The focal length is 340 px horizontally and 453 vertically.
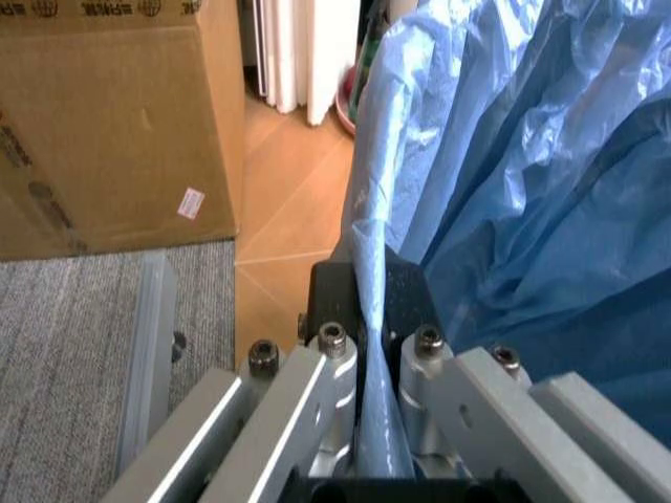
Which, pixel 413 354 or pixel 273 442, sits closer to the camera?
pixel 273 442

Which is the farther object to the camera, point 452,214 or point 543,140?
point 452,214

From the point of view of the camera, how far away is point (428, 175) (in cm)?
17.9

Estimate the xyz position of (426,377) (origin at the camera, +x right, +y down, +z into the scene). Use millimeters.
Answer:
(24, 24, 86)

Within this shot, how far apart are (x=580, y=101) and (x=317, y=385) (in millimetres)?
177

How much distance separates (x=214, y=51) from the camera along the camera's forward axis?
1.517 ft

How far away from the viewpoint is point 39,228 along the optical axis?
51.6 centimetres

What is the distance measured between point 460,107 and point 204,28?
36.3 cm

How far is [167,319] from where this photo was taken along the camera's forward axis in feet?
1.504

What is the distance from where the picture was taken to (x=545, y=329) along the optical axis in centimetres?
23.3

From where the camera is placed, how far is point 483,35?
151 millimetres

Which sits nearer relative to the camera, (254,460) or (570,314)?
(254,460)

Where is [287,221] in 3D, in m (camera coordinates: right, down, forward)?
(-0.085, -0.045, 0.644)

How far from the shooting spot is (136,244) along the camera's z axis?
1.865 feet

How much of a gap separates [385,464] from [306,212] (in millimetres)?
581

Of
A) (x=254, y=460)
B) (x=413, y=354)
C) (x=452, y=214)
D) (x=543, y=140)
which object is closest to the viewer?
(x=254, y=460)

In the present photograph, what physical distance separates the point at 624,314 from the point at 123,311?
0.599m

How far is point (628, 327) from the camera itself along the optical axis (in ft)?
0.644

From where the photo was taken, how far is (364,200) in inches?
4.44

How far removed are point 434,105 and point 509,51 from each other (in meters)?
0.039

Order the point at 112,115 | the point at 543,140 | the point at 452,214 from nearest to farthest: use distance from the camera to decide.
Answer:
1. the point at 543,140
2. the point at 452,214
3. the point at 112,115

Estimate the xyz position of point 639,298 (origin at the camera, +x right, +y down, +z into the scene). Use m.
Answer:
(0.174, 0.019, 0.191)

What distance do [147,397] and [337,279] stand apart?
0.354 metres
